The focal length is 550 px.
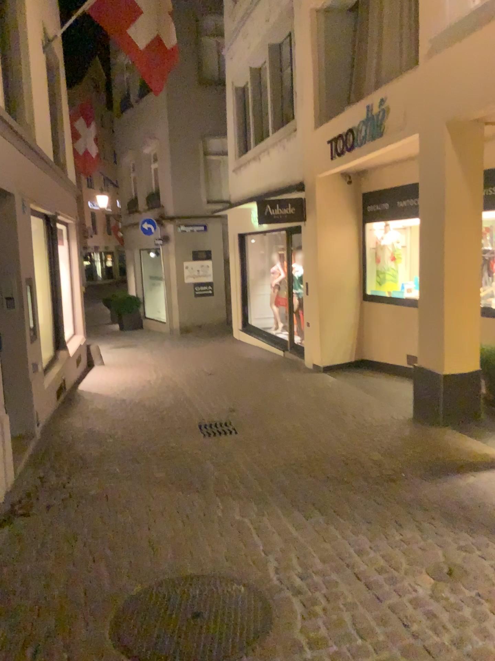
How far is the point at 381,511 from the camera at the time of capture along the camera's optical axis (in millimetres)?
3465

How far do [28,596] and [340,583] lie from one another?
4.94 ft

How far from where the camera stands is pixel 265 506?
3646 millimetres

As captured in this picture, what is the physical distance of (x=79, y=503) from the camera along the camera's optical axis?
147 inches

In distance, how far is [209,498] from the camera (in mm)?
3803

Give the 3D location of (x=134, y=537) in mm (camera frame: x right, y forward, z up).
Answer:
(-661, 3232, -1257)

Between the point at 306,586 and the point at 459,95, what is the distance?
390cm

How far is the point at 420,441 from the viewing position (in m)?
4.73

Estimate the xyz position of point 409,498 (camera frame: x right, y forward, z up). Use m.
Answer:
(1.08, 3.63, -1.16)

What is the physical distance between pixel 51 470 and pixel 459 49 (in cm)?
468

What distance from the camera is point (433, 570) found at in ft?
8.95

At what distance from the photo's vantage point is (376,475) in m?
4.08

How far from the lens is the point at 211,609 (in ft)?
8.23

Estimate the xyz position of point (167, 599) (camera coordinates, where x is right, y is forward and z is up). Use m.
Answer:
(-0.37, 2.60, -1.30)

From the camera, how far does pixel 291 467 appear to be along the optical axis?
4.35m
